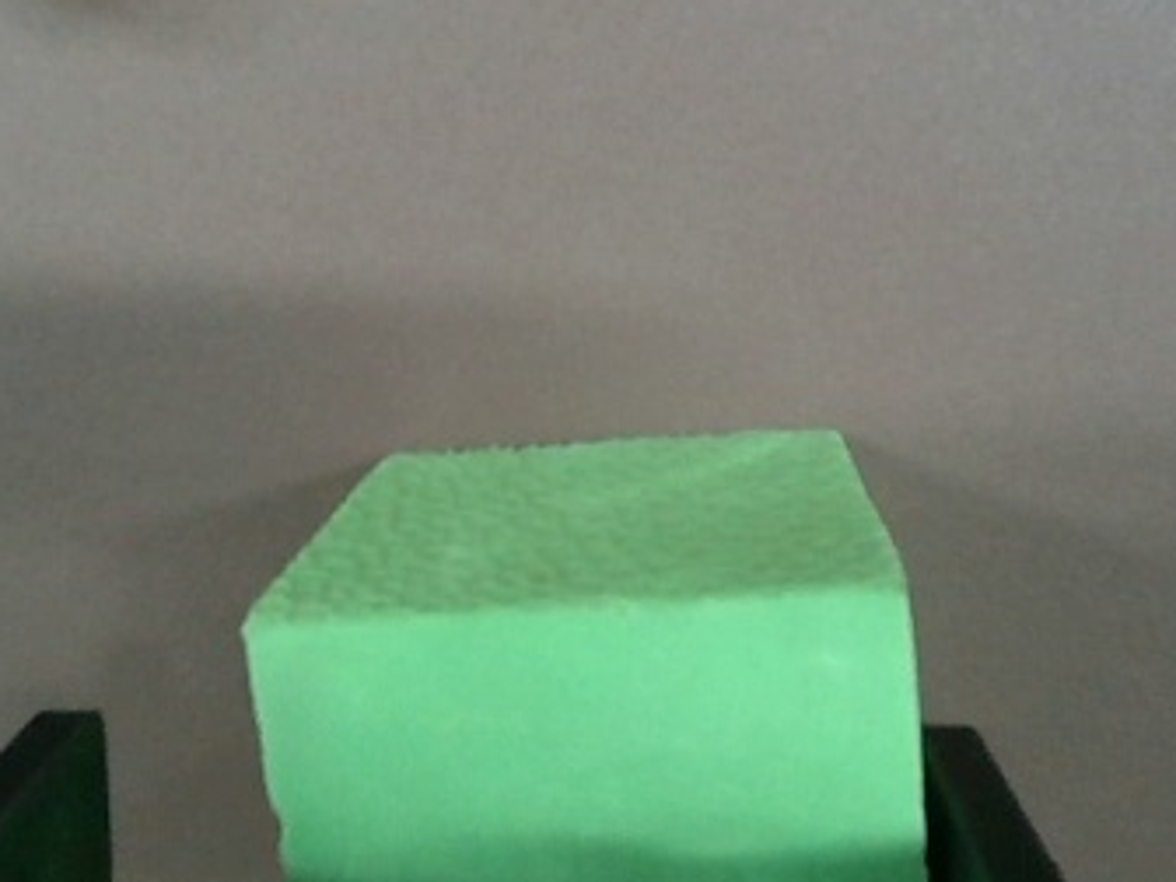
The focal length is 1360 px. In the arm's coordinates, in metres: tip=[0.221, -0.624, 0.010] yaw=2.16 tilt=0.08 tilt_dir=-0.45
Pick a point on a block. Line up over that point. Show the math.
Block: pixel (589, 691)
Going straight down, the gripper lands at: (510, 790)
Offset right in the image ≈ 0.014 m
Offset up in the image ≈ 0.033 m
Image right, in the arm's axes = (cos(yaw), sin(yaw)) = (cos(2.16), sin(2.16)) = (-0.556, 0.831)
Image up, in the arm's axes = (-sin(yaw), cos(yaw)) = (-0.831, -0.556)
Move = offset right × image right + offset up × image up = 0.014 × (-0.556, 0.831) + 0.033 × (-0.831, -0.556) = (-0.035, -0.007) m
New position = tip + move = (0.221, -0.624) + (-0.035, -0.007) = (0.186, -0.631) m
Length of the move = √((-0.035)² + (-0.007)²) = 0.036 m
Already lined up (within 0.02 m)? 0.036 ≥ 0.02, so no
